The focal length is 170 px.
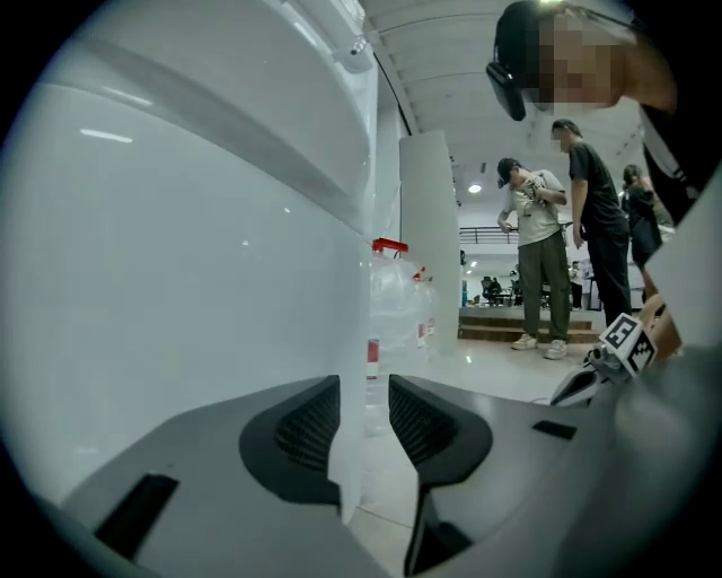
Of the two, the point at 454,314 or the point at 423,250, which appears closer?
the point at 454,314

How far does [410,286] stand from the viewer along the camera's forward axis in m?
0.436

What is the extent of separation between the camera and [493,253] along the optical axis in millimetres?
5421

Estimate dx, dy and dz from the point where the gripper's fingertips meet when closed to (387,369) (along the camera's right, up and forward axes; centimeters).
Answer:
(5.3, -14.0, 27.6)

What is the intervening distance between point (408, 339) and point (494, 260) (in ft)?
23.314

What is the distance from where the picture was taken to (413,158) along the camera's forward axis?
1.208 metres

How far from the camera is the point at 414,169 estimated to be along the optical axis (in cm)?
120.0

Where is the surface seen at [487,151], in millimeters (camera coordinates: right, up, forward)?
(2010, 2207, 1910)

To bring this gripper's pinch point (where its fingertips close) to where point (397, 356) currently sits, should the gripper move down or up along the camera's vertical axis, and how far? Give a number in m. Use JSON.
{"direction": "down", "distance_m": 0.113}

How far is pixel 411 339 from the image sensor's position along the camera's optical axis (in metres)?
0.431

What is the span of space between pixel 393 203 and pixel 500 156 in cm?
256.6

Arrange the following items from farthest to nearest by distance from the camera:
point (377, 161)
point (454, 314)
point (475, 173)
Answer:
point (475, 173) > point (377, 161) > point (454, 314)

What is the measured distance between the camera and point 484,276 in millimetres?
5683

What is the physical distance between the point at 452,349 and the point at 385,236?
3.065 ft

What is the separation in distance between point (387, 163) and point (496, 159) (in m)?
2.352

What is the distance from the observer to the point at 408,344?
1.396 ft

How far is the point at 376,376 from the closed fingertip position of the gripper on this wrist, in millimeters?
303

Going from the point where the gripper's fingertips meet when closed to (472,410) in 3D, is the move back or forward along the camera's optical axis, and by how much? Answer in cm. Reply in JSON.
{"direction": "back", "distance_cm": 5.1}

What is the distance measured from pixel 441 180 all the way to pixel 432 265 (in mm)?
685

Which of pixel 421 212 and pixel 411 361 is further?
pixel 421 212

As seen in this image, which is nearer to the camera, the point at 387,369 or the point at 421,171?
the point at 387,369

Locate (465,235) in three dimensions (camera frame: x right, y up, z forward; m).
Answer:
(4.117, 2.164, 6.055)

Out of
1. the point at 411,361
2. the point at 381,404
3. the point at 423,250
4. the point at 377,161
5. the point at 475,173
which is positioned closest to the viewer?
the point at 381,404

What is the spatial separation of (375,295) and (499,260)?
23.310 feet

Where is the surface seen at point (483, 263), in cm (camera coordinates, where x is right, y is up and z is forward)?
(463.9, 99.0, 570.8)

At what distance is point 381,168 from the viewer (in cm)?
132.3

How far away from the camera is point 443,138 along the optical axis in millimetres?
1097
